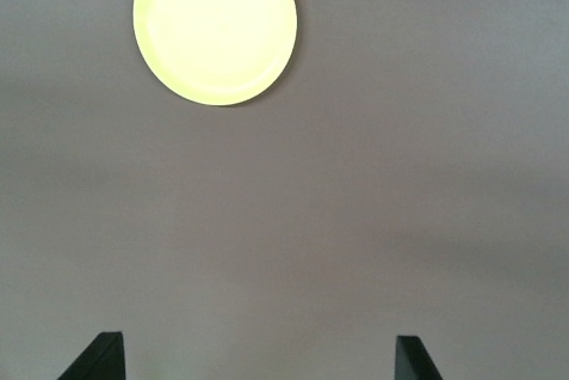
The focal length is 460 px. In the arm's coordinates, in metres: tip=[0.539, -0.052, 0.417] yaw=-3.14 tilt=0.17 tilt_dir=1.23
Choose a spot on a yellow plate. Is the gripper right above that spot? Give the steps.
Yellow plate: pixel (214, 2)
Where the gripper would land: (302, 132)
Error right in the image ≈ -0.100 m
Error up in the image ≈ 0.150 m
Image right, in the arm's axes = (cos(yaw), sin(yaw)) = (cos(-3.14), sin(-3.14)) = (-1.000, -0.002)
Image up, in the arm's axes = (-sin(yaw), cos(yaw)) = (0.002, -1.000)
Move = error right * image right + error up * image up = -0.100 * (-1.000, -0.002) + 0.150 * (0.002, -1.000) = (0.100, -0.150) m
Target = tip + move = (0.539, -0.052) + (0.100, -0.150) = (0.639, -0.202) m
Length of the move = sqrt(0.100^2 + (-0.150)^2) = 0.180 m
Lined up (within 0.02 m)? 0.180 >= 0.02, so no
